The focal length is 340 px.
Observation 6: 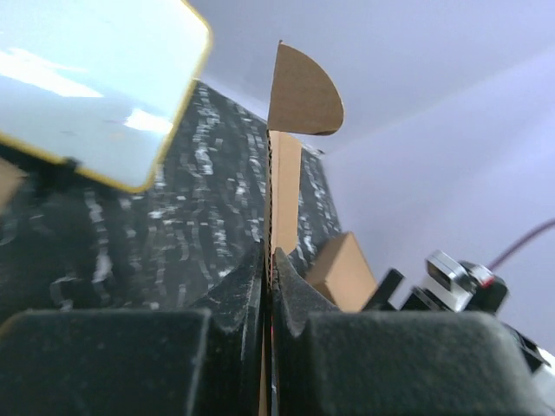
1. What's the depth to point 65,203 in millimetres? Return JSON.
{"answer_mm": 320}
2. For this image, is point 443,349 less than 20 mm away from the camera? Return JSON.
{"answer": false}
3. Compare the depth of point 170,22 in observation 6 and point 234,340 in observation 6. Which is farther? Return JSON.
{"answer": "point 170,22 in observation 6"}
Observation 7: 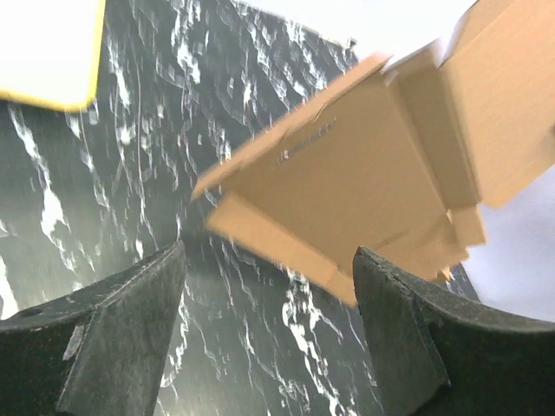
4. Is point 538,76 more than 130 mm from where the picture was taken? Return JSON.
{"answer": true}
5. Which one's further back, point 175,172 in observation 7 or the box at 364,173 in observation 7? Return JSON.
{"answer": "point 175,172 in observation 7"}
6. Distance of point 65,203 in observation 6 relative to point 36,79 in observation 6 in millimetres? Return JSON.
{"answer_mm": 110}
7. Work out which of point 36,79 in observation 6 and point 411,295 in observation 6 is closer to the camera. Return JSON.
{"answer": "point 36,79 in observation 6"}
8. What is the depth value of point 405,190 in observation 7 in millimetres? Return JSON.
{"answer_mm": 295}
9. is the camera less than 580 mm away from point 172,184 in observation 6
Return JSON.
{"answer": true}
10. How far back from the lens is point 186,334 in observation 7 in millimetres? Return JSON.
{"answer_mm": 275}
